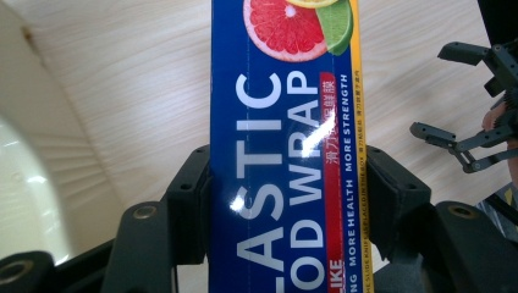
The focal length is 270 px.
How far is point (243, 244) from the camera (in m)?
0.082
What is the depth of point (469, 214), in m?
0.064
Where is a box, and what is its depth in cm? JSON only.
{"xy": [284, 151], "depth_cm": 8.7}
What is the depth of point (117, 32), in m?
0.273
